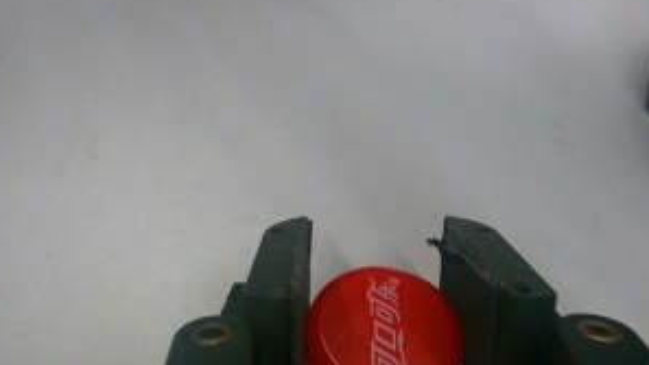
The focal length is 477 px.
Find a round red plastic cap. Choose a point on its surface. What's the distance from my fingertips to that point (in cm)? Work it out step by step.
Where the fingertips would meet: pixel (371, 257), depth ≈ 11.2 cm
Round red plastic cap: pixel (385, 348), depth ≈ 7.3 cm
Forward = object depth - fingertip depth = 7.3 - 11.2 = -3.9 cm
Right of the fingertips ≈ -0.1 cm
Down from the fingertips ≈ 1.2 cm
Distance = √(forward² + right² + down²) = √((-3.9)² + (-0.1)² + 1.2²) = 4.1 cm
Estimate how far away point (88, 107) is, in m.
0.146
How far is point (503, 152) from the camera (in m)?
0.132
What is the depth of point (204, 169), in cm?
13.3
